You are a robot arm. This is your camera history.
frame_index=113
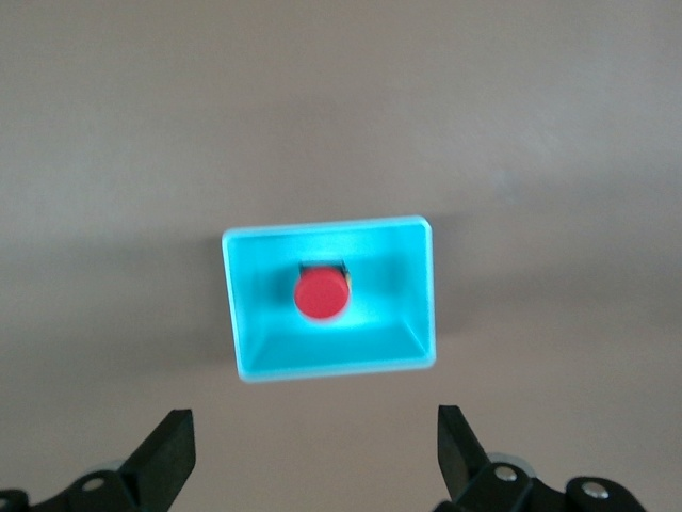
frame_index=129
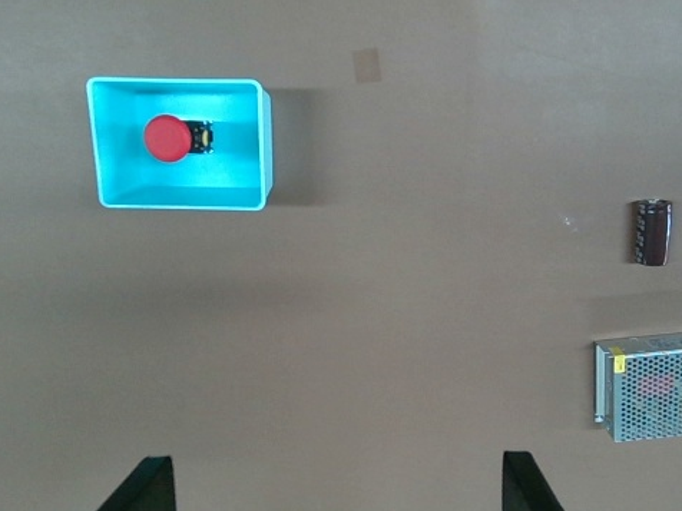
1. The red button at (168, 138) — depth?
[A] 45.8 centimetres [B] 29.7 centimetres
[A] 45.8 centimetres
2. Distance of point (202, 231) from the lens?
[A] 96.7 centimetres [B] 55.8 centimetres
[B] 55.8 centimetres
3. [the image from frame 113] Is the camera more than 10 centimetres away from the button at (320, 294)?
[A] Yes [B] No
[A] Yes
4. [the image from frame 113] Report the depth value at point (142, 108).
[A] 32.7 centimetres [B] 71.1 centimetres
[A] 32.7 centimetres
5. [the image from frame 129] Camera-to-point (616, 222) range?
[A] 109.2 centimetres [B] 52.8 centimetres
[B] 52.8 centimetres
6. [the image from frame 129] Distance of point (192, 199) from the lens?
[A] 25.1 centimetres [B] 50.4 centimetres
[B] 50.4 centimetres
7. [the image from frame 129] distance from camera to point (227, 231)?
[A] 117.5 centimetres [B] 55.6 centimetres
[B] 55.6 centimetres
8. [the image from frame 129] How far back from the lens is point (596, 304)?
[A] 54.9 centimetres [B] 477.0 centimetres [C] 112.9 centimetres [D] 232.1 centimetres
[A] 54.9 centimetres
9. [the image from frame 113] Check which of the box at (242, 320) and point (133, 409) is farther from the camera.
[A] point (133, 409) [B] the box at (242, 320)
[A] point (133, 409)
